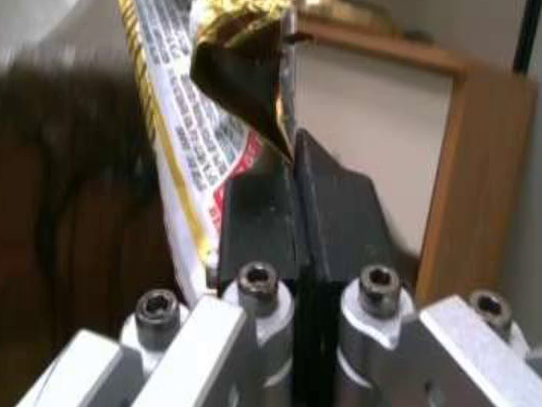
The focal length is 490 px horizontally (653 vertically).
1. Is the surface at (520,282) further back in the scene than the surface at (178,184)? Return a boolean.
True
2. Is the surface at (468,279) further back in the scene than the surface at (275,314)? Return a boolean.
True
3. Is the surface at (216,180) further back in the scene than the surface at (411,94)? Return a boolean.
False
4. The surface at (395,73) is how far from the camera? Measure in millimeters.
It's 491 mm away.
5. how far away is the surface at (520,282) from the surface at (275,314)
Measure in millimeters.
Approximately 750 mm.
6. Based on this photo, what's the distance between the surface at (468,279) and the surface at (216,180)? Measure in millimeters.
approx 565 mm
